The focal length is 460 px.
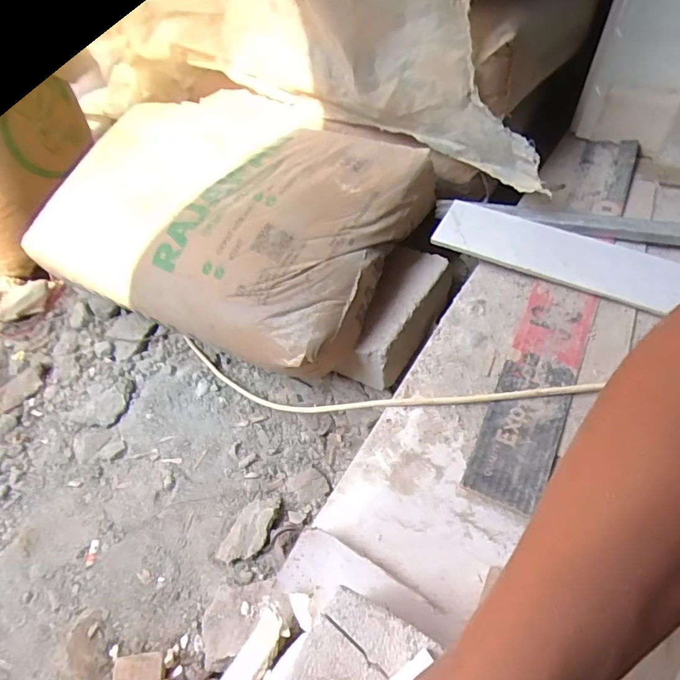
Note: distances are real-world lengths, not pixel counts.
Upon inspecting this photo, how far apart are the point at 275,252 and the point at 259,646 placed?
386mm

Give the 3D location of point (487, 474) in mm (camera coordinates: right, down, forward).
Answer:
(128, 116, 399)

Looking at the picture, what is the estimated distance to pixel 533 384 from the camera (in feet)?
1.513

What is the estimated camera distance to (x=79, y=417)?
0.681 metres

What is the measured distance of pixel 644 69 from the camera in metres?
0.689

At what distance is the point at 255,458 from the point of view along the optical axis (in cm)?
57.5

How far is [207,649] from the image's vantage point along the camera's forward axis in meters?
0.431

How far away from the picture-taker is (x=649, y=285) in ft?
1.724

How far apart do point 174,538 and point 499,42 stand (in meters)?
0.671

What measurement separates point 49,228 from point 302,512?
0.584 metres

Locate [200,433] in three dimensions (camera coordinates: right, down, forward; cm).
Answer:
(-18.7, 12.6, 61.7)

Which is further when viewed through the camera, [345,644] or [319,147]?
[319,147]

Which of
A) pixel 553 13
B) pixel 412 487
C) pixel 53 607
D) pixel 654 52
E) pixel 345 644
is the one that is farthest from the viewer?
pixel 654 52

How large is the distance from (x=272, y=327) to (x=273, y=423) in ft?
0.507

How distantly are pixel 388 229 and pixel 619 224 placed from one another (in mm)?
291

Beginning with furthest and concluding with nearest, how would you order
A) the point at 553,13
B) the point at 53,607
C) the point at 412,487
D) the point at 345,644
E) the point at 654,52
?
the point at 654,52, the point at 553,13, the point at 53,607, the point at 412,487, the point at 345,644

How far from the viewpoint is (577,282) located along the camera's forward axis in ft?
1.738

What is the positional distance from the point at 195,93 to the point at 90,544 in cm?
109.6

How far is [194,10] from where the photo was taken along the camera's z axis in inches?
26.63

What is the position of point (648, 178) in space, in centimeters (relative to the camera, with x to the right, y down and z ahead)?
(43.4, -22.7, 64.9)

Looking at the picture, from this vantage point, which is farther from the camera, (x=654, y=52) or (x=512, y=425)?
(x=654, y=52)

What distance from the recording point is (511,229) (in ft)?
1.932

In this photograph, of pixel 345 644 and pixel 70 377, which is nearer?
pixel 345 644
